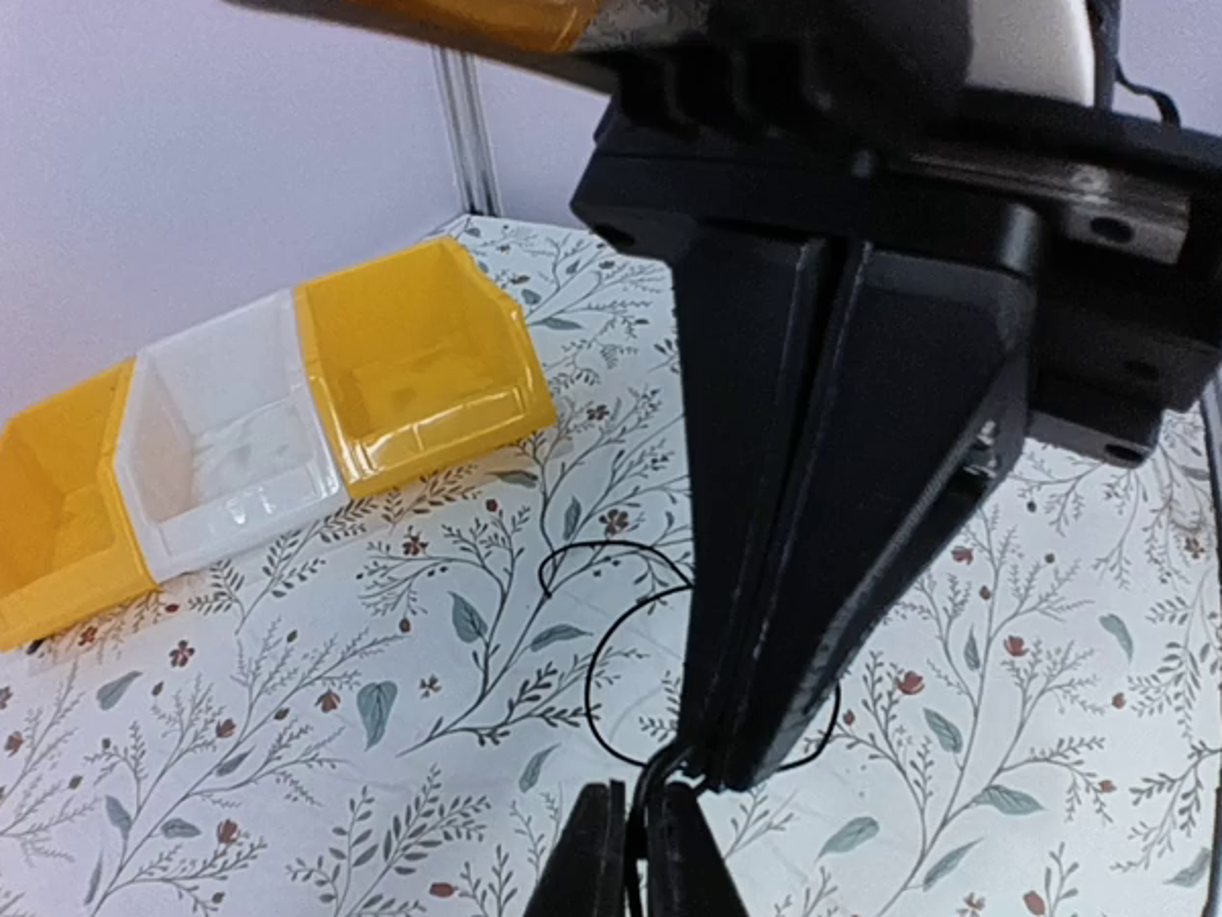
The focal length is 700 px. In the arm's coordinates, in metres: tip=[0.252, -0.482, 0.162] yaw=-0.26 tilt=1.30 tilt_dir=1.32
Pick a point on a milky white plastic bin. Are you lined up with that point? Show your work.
Milky white plastic bin: at (225, 465)
Spot straight below the gripper: (635, 809)
Error right in the image ≈ -0.281 m
Error up in the image ≈ 0.267 m
Image right, in the arm's axes = (cos(yaw), sin(yaw)) = (cos(-0.26), sin(-0.26)) = (0.966, -0.257)
Image up, in the arm's axes = (-sin(yaw), cos(yaw)) = (0.257, 0.966)
Move = error right * image right + error up * image up = -0.281 * (0.966, -0.257) + 0.267 * (0.257, 0.966) = (-0.203, 0.330) m
Target = tip + move = (0.252, -0.482) + (-0.203, 0.330) = (0.049, -0.152) m
Distance to move = sqrt((-0.203)^2 + 0.330^2) = 0.387 m
Lined up (within 0.02 m)? 0.387 >= 0.02, so no
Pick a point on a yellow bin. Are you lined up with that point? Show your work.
Yellow bin: at (420, 355)
Spot straight below the gripper: (635, 809)
Error right in the image ≈ -0.163 m
Error up in the image ≈ 0.375 m
Image right, in the arm's axes = (cos(yaw), sin(yaw)) = (cos(-0.26), sin(-0.26)) = (0.966, -0.257)
Image up, in the arm's axes = (-sin(yaw), cos(yaw)) = (0.257, 0.966)
Move = error right * image right + error up * image up = -0.163 * (0.966, -0.257) + 0.375 * (0.257, 0.966) = (-0.061, 0.404) m
Target = tip + move = (0.252, -0.482) + (-0.061, 0.404) = (0.191, -0.078) m
Distance to move = sqrt((-0.061)^2 + 0.404^2) = 0.409 m
Lined up (within 0.02 m)? 0.409 >= 0.02, so no
